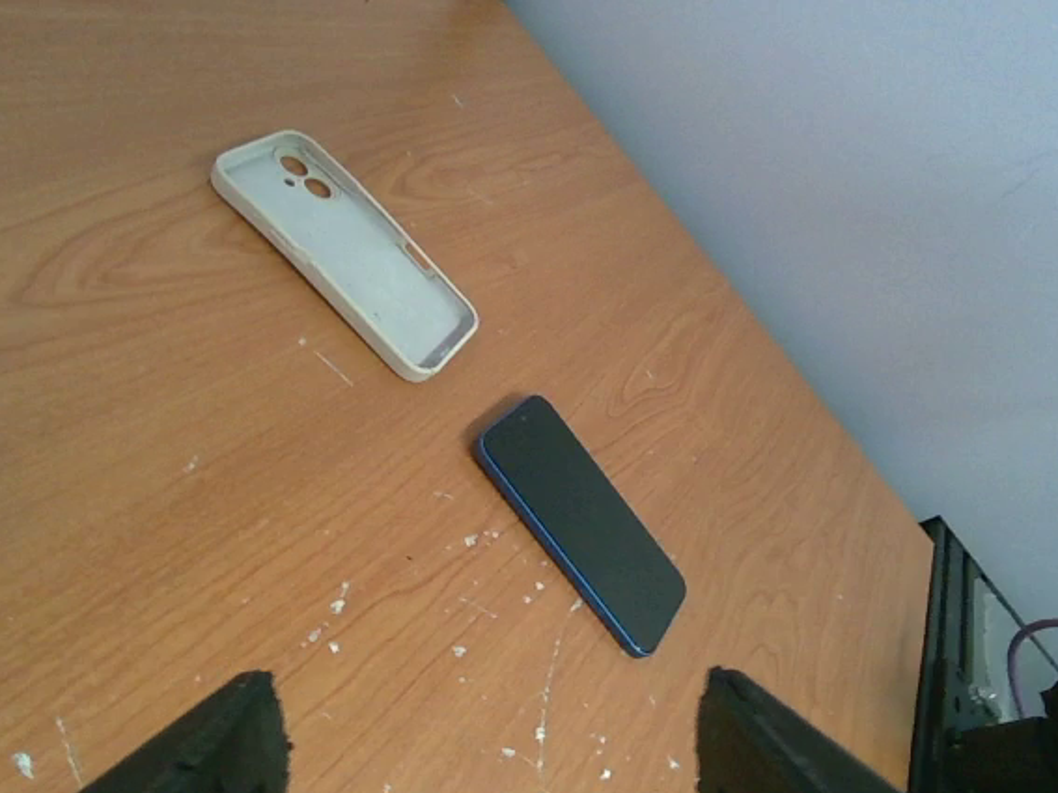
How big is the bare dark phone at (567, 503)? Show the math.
True size ≈ 14.7 cm
Opposite edges: (500, 417), (667, 630)
Size in pixels = √((667 − 500)² + (630 − 417)²) = 271 px
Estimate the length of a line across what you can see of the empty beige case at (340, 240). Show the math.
True size ≈ 15.4 cm
Opposite edges: (246, 144), (454, 355)
Size in pixels = √((454 − 246)² + (355 − 144)²) = 296 px
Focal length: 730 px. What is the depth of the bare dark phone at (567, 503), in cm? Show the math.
Distance from the camera = focal length × true size / size in pixels = 730 × 14.7 / 271 = 39.6 cm
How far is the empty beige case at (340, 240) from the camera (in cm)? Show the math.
Distance from the camera = focal length × true size / size in pixels = 730 × 15.4 / 296 = 38.0 cm
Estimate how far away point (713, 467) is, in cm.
52.6
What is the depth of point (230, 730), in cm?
7.6
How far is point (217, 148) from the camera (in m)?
0.38
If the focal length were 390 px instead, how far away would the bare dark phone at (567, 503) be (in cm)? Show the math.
Distance from the camera = focal length × true size / size in pixels = 390 × 14.7 / 271 = 21.2 cm
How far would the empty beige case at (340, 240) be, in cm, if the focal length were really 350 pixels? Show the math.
Distance from the camera = focal length × true size / size in pixels = 350 × 15.4 / 296 = 18.2 cm
